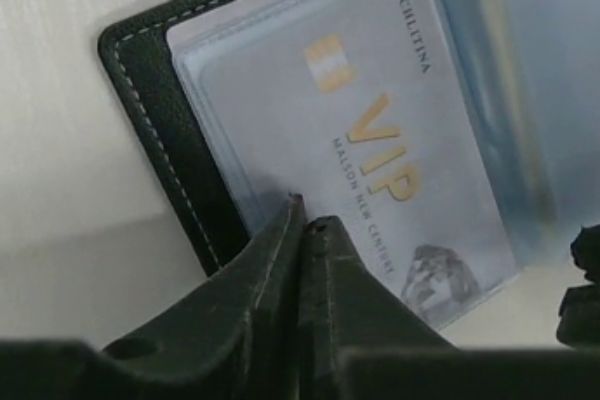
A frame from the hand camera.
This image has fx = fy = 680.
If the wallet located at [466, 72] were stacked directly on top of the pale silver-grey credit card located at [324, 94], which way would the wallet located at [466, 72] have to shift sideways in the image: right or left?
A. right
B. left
B
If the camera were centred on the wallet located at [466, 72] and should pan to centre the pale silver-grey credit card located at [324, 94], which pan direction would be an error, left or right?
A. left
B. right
B
